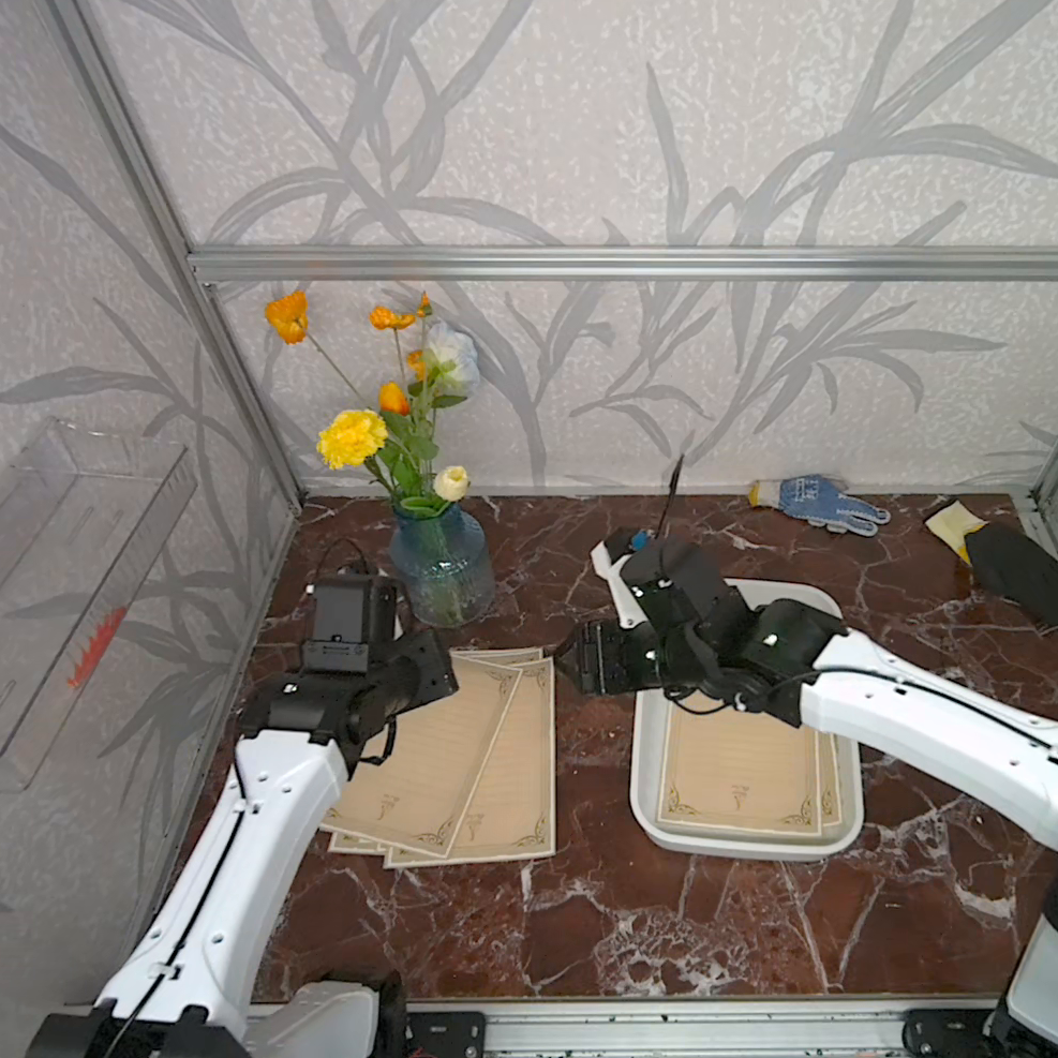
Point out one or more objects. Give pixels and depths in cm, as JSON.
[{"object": "glass vase with flowers", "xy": [445, 569], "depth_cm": 100.0}, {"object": "blue dotted work glove", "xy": [806, 497], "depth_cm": 120.3}]
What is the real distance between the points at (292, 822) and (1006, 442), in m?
1.119
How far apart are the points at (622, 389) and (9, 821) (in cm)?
84.5
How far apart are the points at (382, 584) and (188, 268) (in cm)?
58.5
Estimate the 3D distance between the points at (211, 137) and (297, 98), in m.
0.111
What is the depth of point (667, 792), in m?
0.919
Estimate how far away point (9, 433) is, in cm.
71.9
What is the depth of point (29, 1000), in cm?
74.4
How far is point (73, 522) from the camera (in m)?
0.770
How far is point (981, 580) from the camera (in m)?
1.112
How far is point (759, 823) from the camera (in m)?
0.889
